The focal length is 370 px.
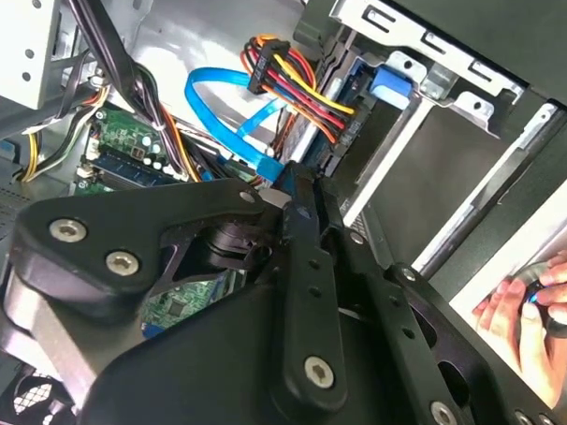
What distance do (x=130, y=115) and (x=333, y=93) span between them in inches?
8.46

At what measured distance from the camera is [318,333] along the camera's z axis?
70 millimetres

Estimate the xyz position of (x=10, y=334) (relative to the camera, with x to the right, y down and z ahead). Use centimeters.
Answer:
(-5.4, 2.4, 7.3)

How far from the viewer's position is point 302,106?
16.3 centimetres

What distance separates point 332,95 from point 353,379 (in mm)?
129

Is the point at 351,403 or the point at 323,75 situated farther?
the point at 323,75

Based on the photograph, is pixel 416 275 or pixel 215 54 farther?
pixel 215 54

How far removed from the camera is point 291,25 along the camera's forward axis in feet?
0.942

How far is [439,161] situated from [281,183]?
0.141m

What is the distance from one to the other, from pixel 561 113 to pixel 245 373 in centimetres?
15.9

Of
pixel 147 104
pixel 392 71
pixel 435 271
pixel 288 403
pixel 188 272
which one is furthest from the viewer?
pixel 147 104

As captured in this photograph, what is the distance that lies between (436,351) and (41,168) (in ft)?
1.132

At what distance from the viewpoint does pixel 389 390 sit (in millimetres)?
72

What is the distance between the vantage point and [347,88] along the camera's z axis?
0.175 meters

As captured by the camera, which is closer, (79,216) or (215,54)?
(79,216)

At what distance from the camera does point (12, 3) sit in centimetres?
14.2

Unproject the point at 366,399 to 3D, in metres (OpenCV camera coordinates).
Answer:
(0.016, 0.035, 0.070)

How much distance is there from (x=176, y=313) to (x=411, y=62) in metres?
0.360

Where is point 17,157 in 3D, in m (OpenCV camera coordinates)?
(-0.246, -0.051, 0.338)

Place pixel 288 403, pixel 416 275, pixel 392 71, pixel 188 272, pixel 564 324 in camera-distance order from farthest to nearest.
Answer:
pixel 564 324
pixel 392 71
pixel 416 275
pixel 188 272
pixel 288 403

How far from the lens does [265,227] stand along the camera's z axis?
0.115 m

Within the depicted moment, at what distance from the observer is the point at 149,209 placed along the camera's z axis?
8.5 centimetres

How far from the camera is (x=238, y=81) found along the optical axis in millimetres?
194
